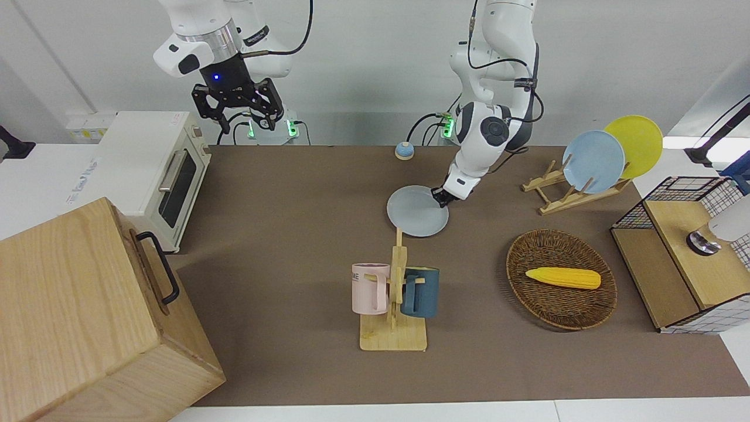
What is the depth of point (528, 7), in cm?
79.2
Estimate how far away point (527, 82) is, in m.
0.855
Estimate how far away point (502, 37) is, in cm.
81.6
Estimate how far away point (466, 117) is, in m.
0.859
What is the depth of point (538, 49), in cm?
83.8
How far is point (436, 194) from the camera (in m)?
1.010
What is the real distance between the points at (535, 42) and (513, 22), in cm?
7.8
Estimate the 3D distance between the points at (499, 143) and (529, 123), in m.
0.140
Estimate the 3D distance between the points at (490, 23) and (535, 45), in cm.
11.9
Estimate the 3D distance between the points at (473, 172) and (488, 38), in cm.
31.5
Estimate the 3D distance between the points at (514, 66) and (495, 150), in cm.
24.5
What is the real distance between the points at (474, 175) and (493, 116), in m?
0.148
